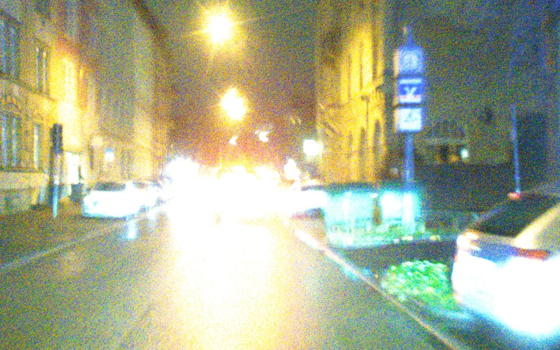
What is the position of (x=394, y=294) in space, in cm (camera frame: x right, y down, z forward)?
(153, 152, 865)

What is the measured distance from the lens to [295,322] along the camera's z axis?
7.14 metres

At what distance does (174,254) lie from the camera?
526 inches

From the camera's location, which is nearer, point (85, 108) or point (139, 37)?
point (85, 108)

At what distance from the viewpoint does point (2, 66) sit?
77.6 ft

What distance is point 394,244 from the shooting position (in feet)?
50.6

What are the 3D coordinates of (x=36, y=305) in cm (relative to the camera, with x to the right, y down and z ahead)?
(-302, 154, 786)

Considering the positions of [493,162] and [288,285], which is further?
[493,162]

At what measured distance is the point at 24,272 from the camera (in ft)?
35.6

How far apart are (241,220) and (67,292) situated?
14.7 metres

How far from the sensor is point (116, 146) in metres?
40.1

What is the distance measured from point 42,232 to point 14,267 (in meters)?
7.48

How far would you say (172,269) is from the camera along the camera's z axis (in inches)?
438

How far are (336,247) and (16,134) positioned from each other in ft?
52.5

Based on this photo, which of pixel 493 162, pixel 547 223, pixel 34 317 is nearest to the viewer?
pixel 547 223

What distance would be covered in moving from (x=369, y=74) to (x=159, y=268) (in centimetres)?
1984

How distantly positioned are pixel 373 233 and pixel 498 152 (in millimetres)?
11491

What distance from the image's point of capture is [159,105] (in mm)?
71616

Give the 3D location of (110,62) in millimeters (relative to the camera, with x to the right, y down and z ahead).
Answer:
(-12005, -7617, 45200)

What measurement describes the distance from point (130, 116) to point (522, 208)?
164 feet

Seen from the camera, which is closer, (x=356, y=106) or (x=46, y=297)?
(x=46, y=297)

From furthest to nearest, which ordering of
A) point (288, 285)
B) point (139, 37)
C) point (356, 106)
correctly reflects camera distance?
point (139, 37), point (356, 106), point (288, 285)

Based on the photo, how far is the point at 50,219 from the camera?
2319 centimetres
